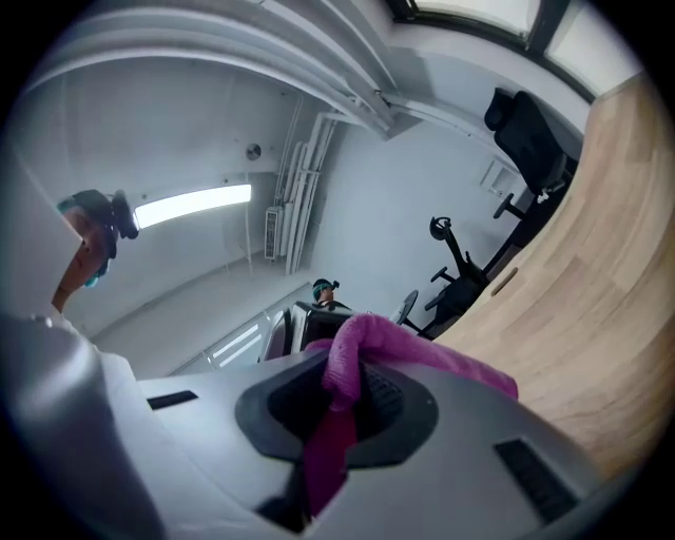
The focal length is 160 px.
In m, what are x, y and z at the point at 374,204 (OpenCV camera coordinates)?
(0.449, -0.899, 2.041)

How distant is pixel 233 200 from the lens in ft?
4.754

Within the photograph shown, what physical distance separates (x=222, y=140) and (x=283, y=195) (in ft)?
3.733

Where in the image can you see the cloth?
(343, 369)

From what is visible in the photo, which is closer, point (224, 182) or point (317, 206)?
point (224, 182)

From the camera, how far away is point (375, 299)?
2605 millimetres

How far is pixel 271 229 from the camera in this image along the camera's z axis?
224.9 centimetres

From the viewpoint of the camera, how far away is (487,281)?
102.8cm

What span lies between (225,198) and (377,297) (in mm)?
2484

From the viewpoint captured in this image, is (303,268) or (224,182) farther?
(303,268)

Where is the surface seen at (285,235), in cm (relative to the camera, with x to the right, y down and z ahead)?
(-92.0, -56.5, 248.1)

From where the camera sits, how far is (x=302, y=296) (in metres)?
2.791

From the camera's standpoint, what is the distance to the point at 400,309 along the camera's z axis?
1704 millimetres

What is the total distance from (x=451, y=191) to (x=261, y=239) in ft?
9.924

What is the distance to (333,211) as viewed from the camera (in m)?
2.451

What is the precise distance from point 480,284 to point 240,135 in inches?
113.67

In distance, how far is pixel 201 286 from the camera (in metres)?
2.174

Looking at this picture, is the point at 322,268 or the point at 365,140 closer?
the point at 365,140
